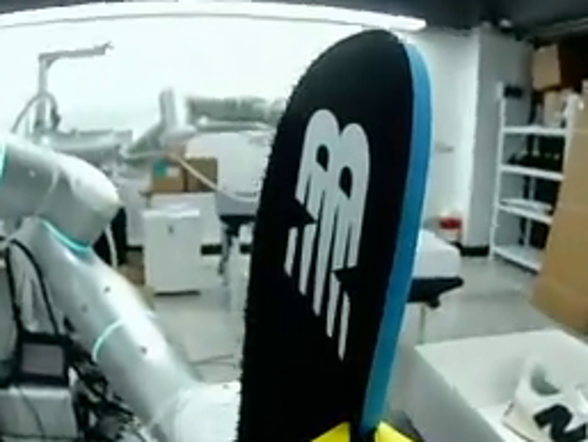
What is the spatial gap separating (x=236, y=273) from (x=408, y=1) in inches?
130.43

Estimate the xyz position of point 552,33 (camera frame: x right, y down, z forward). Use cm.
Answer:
(261.9, -203.1, 428.3)

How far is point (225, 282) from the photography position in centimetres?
408.4

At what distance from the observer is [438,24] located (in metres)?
4.75

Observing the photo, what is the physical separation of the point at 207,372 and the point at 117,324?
2.25m

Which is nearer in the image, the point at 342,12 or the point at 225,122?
the point at 225,122

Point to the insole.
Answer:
[328, 243]

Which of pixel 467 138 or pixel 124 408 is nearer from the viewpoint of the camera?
pixel 124 408

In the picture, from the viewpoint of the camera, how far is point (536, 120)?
4.73 metres

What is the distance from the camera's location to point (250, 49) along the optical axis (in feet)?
15.19

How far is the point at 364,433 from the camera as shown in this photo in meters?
0.10

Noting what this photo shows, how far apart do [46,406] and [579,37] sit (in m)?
5.28

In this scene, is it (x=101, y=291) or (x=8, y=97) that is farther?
(x=8, y=97)

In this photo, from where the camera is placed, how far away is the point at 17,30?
4.24 meters

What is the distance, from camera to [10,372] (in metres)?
1.69

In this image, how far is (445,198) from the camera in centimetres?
518.3

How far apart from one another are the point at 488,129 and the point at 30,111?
453.4 centimetres

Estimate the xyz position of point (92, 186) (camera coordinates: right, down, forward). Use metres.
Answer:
(-0.264, -0.047, 0.595)
